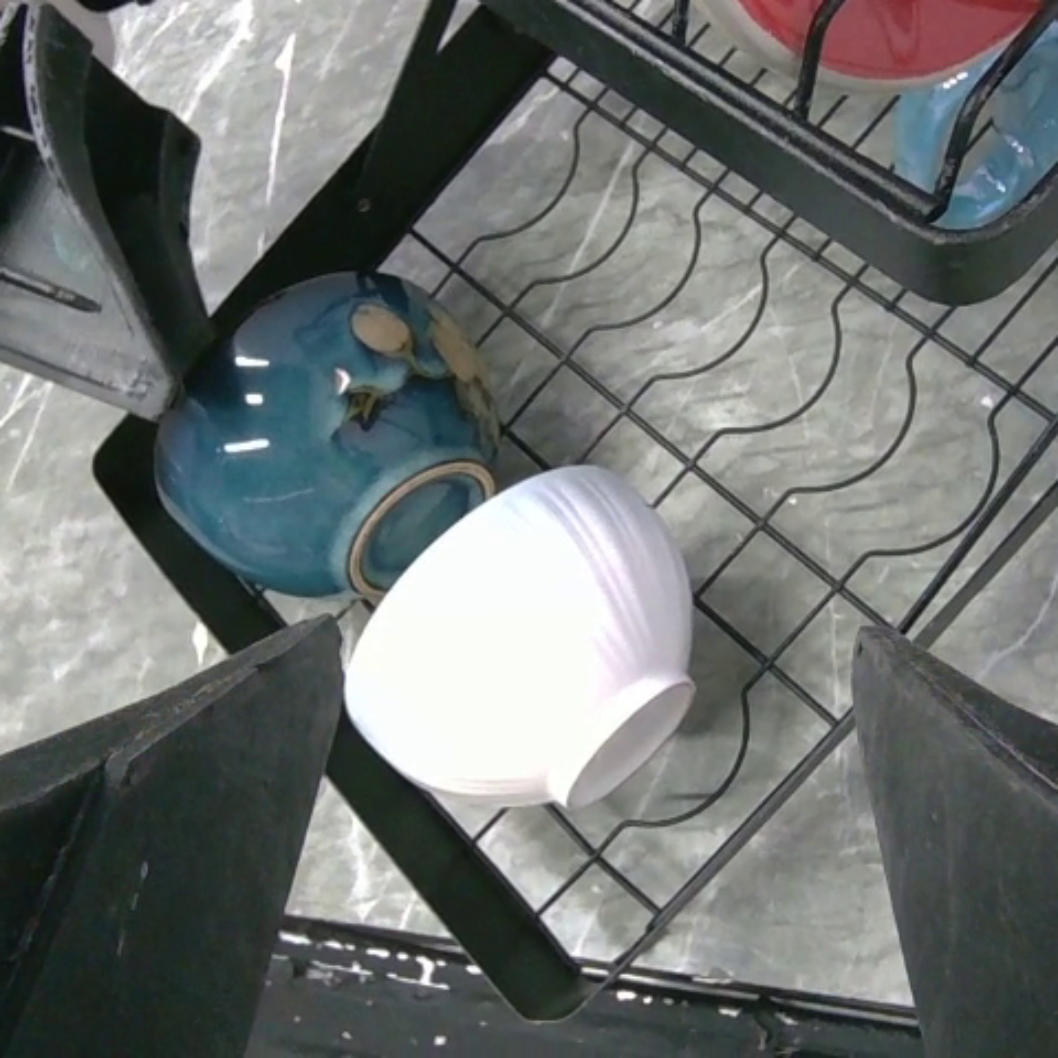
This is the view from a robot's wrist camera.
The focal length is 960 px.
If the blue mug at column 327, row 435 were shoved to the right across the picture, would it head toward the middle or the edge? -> The middle
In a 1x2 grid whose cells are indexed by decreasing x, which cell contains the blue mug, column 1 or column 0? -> Column 1
